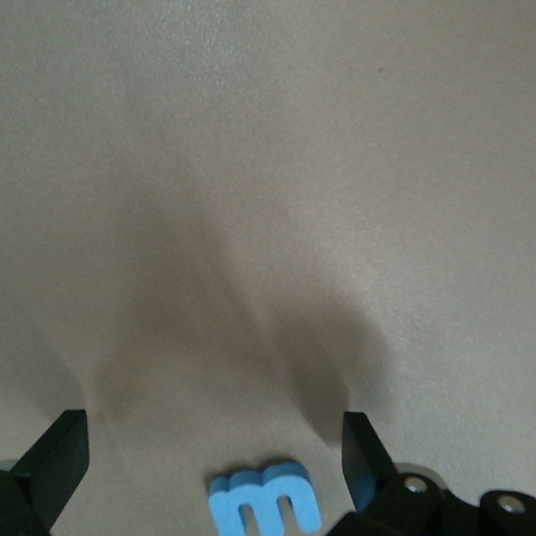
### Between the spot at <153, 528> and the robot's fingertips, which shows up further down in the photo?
the spot at <153, 528>

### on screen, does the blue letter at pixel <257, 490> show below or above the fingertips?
below

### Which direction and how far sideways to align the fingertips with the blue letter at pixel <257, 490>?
right by 0.6 in

